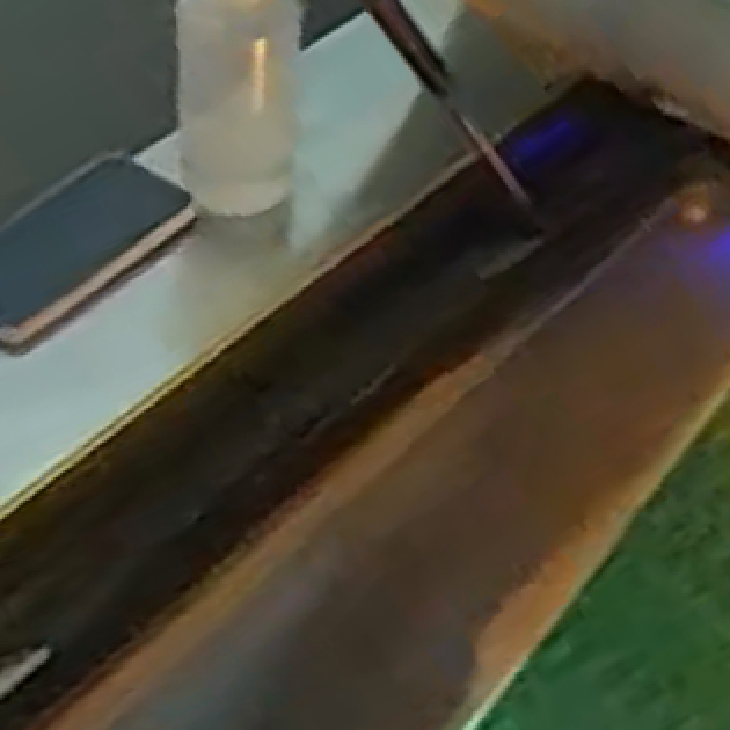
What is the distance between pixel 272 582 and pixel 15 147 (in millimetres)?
760

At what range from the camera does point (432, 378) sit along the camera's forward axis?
0.928 meters

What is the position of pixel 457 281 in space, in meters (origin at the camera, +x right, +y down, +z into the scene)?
(0.056, -0.051, 0.986)

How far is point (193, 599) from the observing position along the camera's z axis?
81.9cm

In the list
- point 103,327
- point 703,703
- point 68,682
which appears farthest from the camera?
point 103,327

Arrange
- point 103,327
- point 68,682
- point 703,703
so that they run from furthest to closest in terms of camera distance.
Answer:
1. point 103,327
2. point 68,682
3. point 703,703

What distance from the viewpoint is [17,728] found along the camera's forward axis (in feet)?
2.525

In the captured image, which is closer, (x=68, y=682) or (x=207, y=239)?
(x=68, y=682)

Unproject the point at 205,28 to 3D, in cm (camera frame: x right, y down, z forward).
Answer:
(-9.0, -18.9, 90.6)

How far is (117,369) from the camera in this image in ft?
2.921

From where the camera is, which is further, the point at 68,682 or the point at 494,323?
the point at 494,323

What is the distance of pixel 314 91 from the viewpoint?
1114 millimetres

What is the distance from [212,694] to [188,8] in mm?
373

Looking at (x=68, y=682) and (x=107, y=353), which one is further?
(x=107, y=353)

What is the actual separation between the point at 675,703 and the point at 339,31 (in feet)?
1.856

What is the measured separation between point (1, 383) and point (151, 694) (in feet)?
0.648

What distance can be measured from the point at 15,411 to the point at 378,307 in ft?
0.748

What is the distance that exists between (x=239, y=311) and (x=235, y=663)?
21.7 centimetres

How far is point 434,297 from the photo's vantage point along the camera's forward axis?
0.974 meters

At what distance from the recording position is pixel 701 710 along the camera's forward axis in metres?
0.708

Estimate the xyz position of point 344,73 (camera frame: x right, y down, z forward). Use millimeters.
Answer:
(-15, -202, 1115)

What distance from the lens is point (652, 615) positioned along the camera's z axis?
0.726 meters

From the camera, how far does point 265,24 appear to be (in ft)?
2.994
